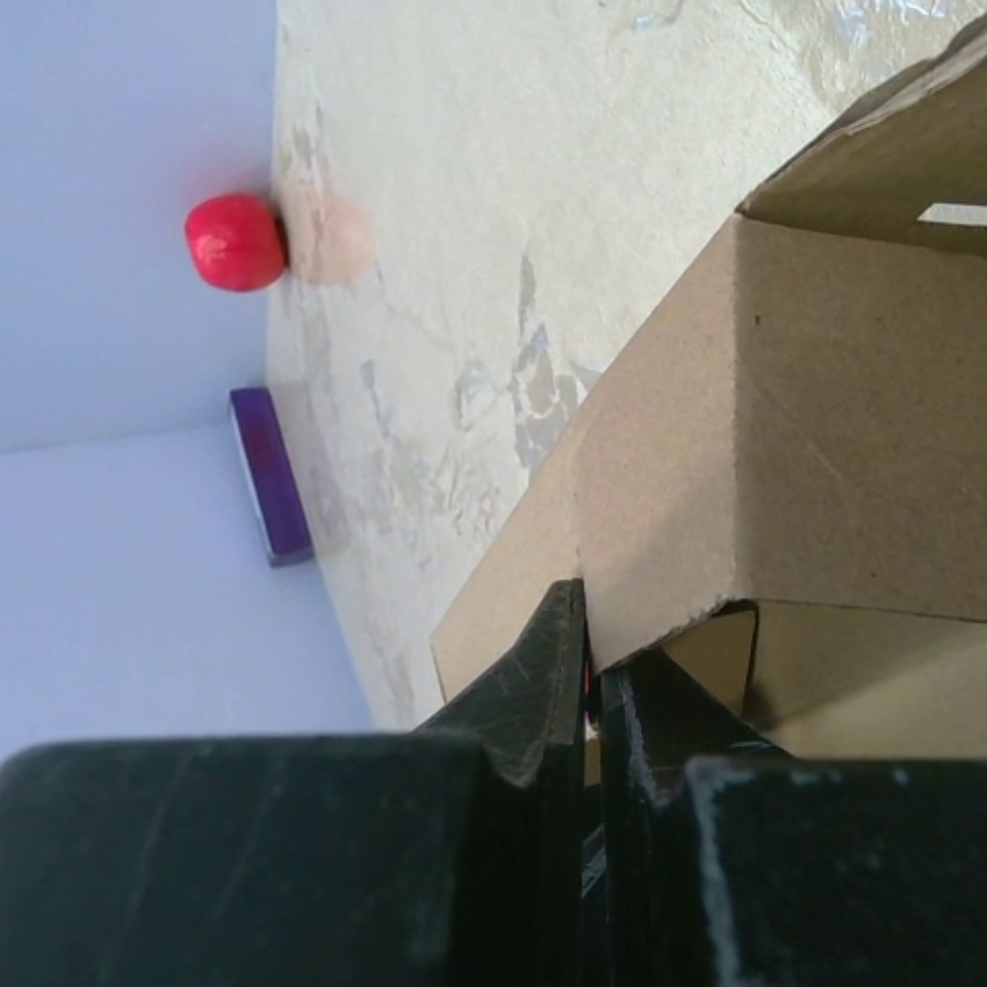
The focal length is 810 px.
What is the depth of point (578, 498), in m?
0.138
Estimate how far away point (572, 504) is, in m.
0.142
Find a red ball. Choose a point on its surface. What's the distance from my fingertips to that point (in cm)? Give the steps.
Where the fingertips would meet: at (594, 603), depth ~ 14.9 cm
Red ball: at (231, 231), depth ~ 62.4 cm
Forward = object depth - fingertip depth = 62.4 - 14.9 = 47.5 cm
Right of the fingertips ~ -28.7 cm
Down from the fingertips ~ -23.2 cm
Total distance = sqrt(forward**2 + right**2 + down**2) = sqrt(47.5**2 + (-28.7)**2 + (-23.2)**2) = 60.2 cm
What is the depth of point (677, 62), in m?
0.226
